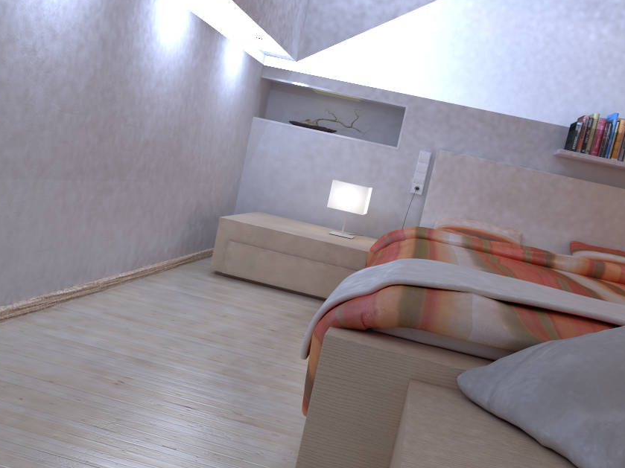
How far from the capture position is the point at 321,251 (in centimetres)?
364

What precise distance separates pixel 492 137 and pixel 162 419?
3250 millimetres

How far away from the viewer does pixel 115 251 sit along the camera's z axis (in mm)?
2980

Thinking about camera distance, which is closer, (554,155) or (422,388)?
(422,388)

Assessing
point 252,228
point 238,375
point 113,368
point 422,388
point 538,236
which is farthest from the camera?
point 538,236

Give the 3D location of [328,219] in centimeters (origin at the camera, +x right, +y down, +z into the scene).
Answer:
(11, -10, 456)

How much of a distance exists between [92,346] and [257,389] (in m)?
0.56

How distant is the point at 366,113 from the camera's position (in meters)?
4.77

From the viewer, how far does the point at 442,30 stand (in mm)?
4345

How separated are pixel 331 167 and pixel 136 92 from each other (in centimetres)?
192

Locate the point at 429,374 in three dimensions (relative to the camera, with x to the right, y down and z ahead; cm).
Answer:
(27, 32, 148)

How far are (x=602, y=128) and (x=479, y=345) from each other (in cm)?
295

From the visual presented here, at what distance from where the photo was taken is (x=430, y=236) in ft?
11.0

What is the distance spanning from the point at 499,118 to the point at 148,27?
2.44 meters

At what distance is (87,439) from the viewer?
1540mm

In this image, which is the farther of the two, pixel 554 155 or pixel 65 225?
pixel 554 155

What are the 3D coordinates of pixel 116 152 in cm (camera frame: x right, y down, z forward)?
(-81, -34, 278)

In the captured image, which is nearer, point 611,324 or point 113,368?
point 611,324

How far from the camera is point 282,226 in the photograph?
12.9ft

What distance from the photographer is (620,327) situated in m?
1.53

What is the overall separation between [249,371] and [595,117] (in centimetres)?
293

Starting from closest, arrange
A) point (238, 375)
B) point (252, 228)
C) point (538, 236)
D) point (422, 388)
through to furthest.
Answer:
1. point (422, 388)
2. point (238, 375)
3. point (252, 228)
4. point (538, 236)

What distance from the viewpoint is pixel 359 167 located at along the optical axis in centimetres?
451
